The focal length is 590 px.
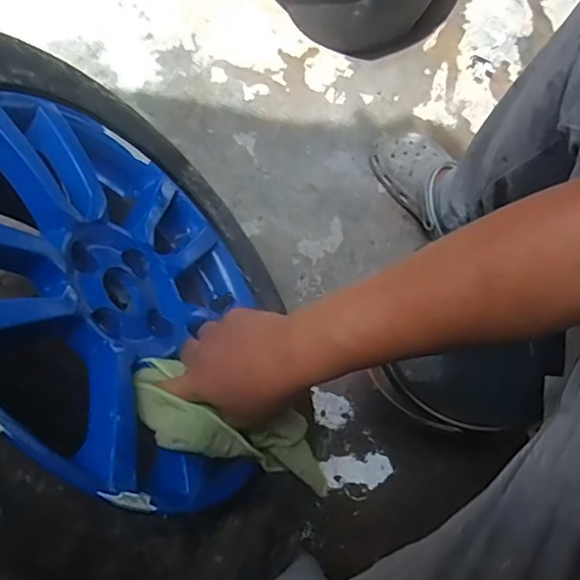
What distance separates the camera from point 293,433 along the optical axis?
0.572m

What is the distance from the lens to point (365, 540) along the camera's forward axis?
0.807 m

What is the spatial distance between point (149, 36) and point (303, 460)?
0.935 metres

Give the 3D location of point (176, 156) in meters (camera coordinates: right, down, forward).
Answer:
(-0.152, -0.177, 0.781)

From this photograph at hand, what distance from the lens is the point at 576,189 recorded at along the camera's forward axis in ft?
1.189

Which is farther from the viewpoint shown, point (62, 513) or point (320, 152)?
point (320, 152)

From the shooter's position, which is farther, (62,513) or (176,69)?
(176,69)

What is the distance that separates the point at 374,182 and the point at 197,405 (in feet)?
2.083

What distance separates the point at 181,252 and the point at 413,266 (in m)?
0.416

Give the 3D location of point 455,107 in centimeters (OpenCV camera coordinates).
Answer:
(30.7, -33.7, 108.5)

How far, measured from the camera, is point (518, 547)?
362 millimetres

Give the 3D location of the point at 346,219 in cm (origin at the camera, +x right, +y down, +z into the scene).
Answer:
(9.6, -12.1, 99.8)

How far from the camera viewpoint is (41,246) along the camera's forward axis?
497 mm

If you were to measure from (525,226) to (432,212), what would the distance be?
56.3cm

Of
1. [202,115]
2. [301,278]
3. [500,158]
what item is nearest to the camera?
[500,158]

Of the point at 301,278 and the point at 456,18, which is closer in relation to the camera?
the point at 301,278

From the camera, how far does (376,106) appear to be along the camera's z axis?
1092mm

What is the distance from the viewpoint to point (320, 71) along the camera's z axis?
1.123 metres

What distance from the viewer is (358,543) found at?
802mm

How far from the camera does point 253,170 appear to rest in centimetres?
104.8

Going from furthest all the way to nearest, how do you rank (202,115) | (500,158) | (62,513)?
(202,115)
(500,158)
(62,513)

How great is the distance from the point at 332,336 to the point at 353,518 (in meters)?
0.492

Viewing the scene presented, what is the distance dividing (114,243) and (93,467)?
0.251 meters
